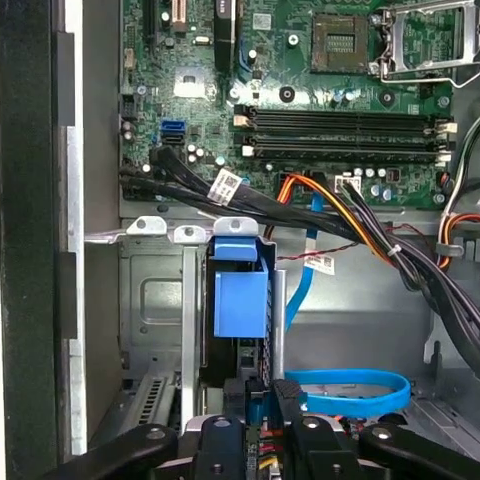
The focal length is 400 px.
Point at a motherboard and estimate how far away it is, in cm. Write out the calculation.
Pixel: (262, 89)
Opposite edges: (119, 97), (451, 105)
Span in the image = √((451 - 119)² + (105 - 97)²) = 332 px
Real span ≈ 24.6 cm
Depth = focal length × real span / span in the image = 400 × 24.6 / 332 = 29.6 cm
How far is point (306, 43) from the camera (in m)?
0.290
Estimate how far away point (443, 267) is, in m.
0.275
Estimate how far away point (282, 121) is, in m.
0.285
